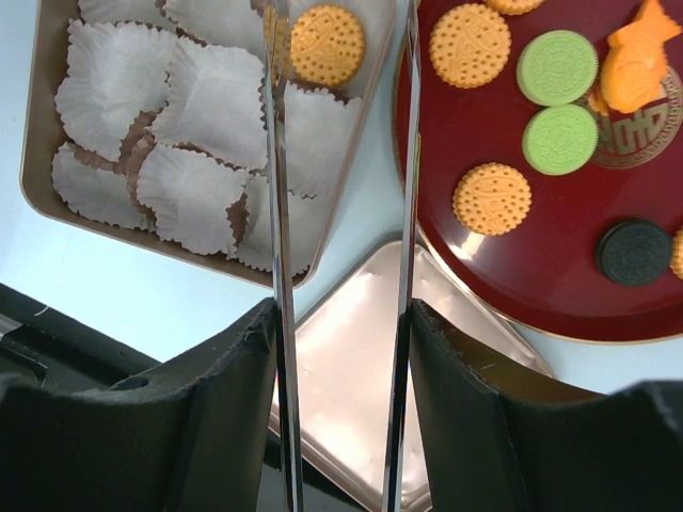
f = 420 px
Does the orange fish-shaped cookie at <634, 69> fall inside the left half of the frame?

no

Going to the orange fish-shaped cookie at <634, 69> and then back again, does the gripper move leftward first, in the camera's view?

no

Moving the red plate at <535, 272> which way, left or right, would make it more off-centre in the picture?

right

